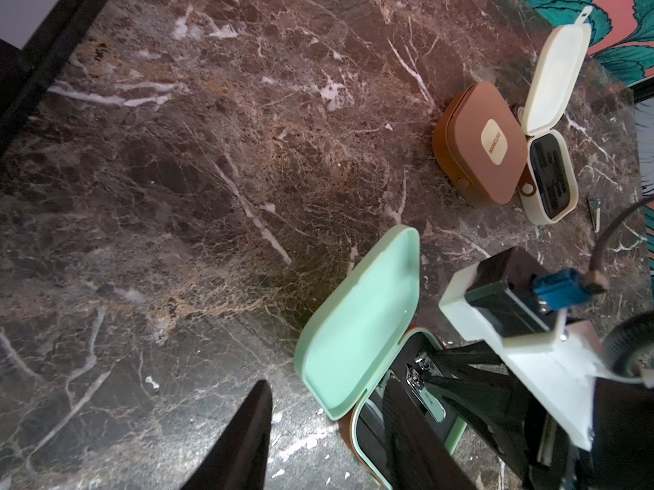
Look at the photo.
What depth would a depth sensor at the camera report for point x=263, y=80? 208 mm.
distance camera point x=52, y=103 151 mm.
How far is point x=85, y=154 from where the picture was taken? 156 mm.
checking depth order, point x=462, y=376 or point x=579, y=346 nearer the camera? Point x=579, y=346.
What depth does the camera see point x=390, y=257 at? 158 mm.
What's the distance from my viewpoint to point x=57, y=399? 145 mm.
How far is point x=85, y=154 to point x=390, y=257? 185 mm.
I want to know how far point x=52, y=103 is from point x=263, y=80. 128 mm.
